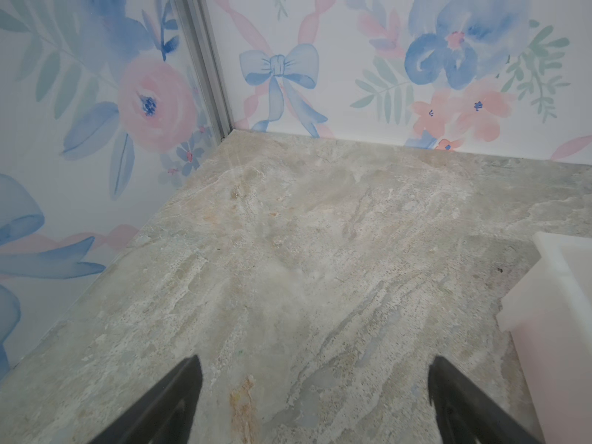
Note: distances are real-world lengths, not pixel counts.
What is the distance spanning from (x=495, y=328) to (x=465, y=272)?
0.056 metres

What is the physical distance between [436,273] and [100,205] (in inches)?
16.00

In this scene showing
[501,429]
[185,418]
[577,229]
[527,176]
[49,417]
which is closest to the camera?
[501,429]

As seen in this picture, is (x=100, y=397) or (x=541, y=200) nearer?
(x=100, y=397)

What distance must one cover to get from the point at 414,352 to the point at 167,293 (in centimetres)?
23.9

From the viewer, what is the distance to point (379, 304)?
232 mm

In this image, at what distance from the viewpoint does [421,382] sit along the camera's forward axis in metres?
0.185

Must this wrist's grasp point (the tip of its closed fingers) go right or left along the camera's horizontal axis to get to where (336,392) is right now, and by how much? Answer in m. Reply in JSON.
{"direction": "right", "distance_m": 0.025}

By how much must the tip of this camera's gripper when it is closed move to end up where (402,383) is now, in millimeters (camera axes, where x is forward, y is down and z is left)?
(93, 65, -76)

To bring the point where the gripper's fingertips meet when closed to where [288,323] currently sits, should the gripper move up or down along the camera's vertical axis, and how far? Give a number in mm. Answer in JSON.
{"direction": "down", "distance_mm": 34}

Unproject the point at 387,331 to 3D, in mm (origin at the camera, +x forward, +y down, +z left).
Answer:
(214, 91, -82)

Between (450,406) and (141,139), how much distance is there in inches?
17.21

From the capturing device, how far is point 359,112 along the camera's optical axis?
17.42 inches

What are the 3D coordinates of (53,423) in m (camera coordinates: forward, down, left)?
(0.195, 0.139, 0.178)

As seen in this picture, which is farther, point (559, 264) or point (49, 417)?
point (49, 417)

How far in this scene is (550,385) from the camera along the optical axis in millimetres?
148

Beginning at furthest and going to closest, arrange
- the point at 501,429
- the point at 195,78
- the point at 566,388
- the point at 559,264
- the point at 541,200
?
the point at 195,78
the point at 541,200
the point at 559,264
the point at 566,388
the point at 501,429

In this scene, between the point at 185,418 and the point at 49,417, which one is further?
the point at 49,417

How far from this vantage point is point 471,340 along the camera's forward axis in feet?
0.659

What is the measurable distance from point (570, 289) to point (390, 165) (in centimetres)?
27.2

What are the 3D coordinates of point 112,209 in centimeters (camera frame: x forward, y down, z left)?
(35.2, -1.6, 24.1)

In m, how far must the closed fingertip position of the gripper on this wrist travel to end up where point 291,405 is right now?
0.119

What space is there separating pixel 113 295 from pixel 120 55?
275 millimetres

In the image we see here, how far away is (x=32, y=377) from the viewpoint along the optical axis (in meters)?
0.219

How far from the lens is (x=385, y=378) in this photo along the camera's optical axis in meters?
0.190

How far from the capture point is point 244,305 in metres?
0.245

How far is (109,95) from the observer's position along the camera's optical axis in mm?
327
